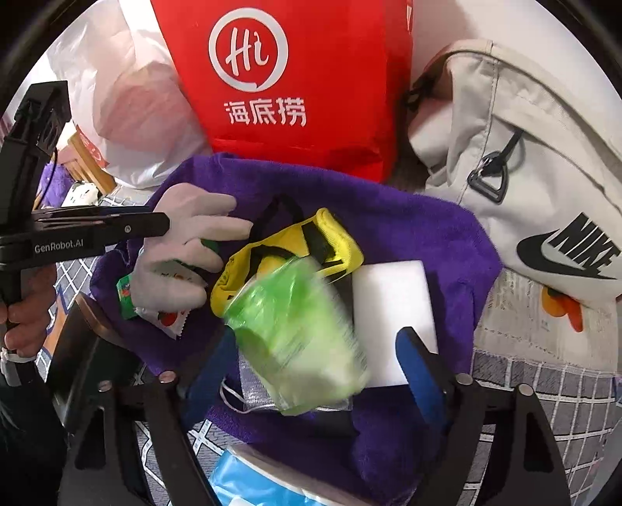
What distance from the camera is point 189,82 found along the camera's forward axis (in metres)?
0.176

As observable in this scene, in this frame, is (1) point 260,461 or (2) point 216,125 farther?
(2) point 216,125

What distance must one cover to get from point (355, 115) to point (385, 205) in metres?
0.079

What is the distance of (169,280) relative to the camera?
0.152m

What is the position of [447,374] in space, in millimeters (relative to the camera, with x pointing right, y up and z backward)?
(49, -40, -72)

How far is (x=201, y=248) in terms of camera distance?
0.165 m

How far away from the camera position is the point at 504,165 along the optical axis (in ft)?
0.408

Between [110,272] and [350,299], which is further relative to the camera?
[110,272]

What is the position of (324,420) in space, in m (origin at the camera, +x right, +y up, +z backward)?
(0.005, -0.103, -0.134)

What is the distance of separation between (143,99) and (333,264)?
0.308 m

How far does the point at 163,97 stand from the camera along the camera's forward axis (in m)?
0.205

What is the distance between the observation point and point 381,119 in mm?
155

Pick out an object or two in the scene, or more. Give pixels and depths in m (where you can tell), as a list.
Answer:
- grey Nike backpack (525,175)
- green plastic tissue pack (303,335)
- white foam block (393,311): 0.138 m
- blue packet (249,483)

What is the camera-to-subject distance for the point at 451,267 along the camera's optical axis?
0.155 meters

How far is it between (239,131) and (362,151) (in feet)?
0.443

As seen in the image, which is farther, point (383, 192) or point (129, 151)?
point (129, 151)

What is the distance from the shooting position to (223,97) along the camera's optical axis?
0.601ft

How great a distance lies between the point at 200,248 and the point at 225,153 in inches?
5.54
